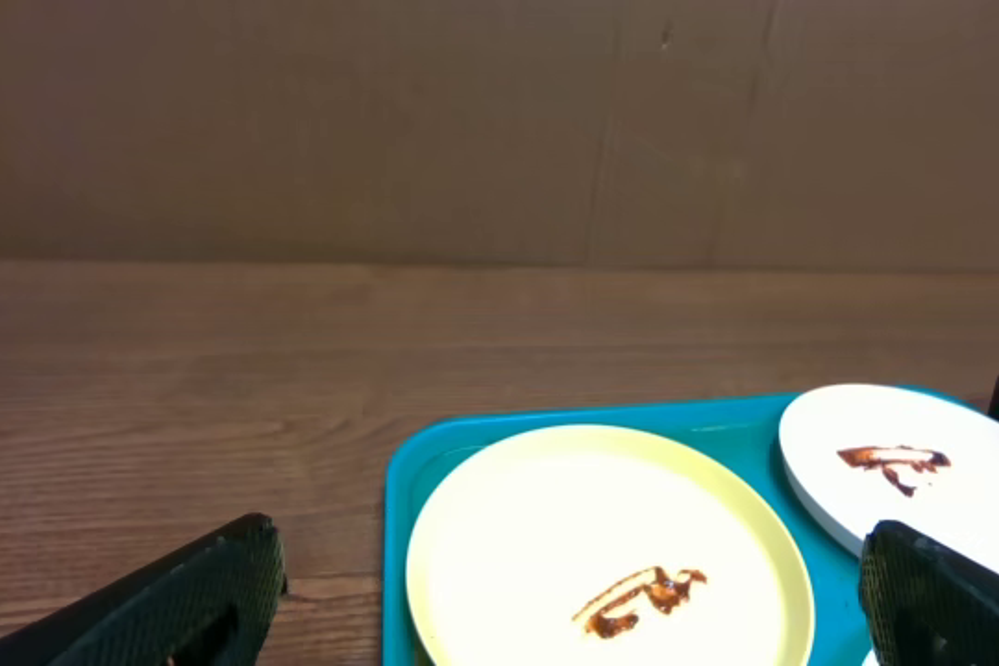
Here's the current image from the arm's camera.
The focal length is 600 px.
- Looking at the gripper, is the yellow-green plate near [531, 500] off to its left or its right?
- left
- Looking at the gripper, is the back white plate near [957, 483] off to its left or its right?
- right
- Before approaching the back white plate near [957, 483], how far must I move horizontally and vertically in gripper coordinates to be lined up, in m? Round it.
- right: 0.24 metres, down: 0.18 metres
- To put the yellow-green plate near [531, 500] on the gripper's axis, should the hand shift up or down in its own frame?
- down
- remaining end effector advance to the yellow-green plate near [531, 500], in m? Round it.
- roughly 0.18 metres
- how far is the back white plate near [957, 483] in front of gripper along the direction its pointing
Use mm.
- roughly 224 millimetres
